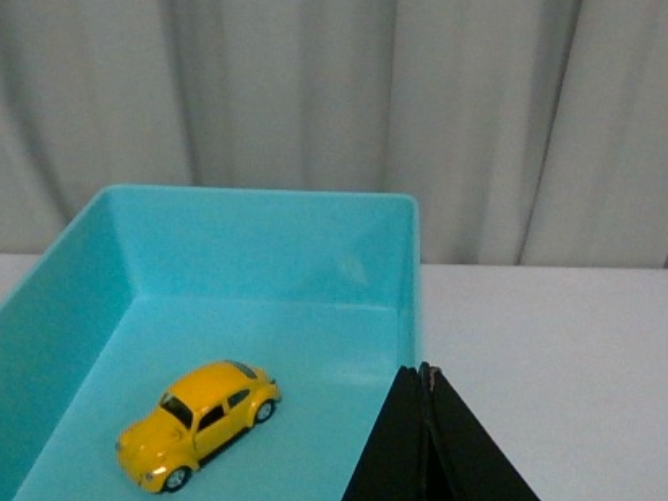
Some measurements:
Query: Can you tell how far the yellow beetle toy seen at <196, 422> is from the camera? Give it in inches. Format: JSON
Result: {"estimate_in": 14.8}
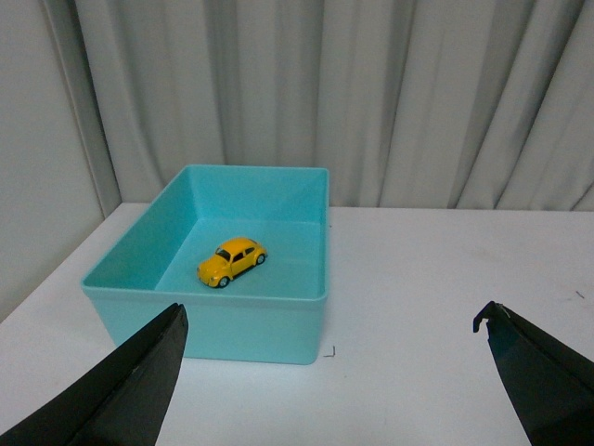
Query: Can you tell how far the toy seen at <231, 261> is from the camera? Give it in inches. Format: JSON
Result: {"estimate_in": 19.1}
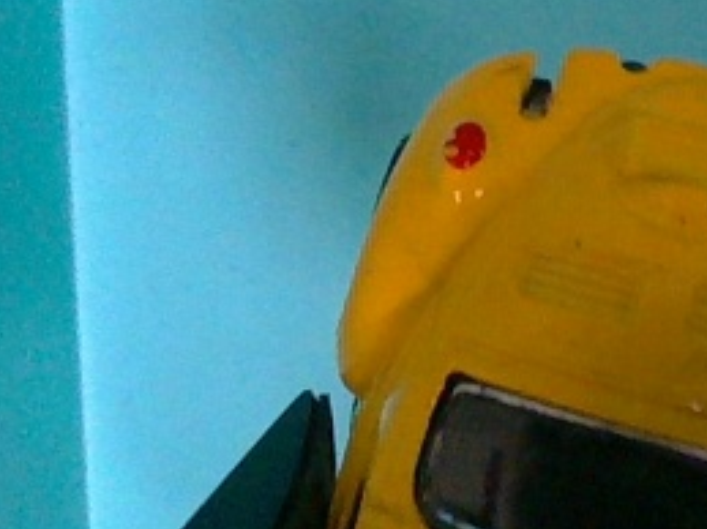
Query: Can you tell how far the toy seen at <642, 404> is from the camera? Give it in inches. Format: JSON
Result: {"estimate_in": 2.8}
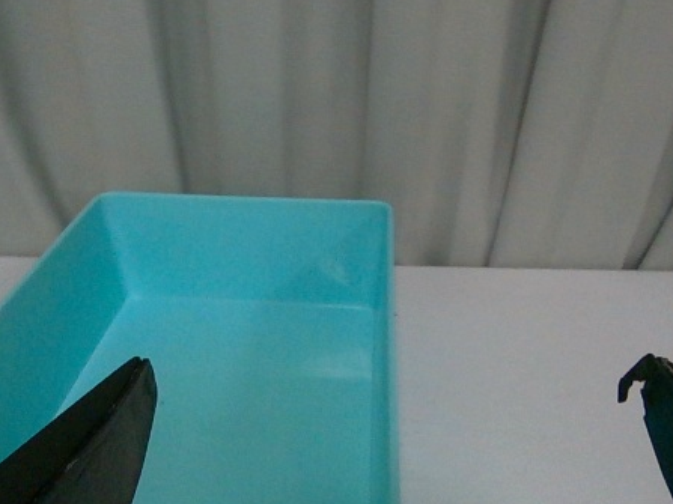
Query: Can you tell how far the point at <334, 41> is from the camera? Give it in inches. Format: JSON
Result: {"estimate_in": 18.3}
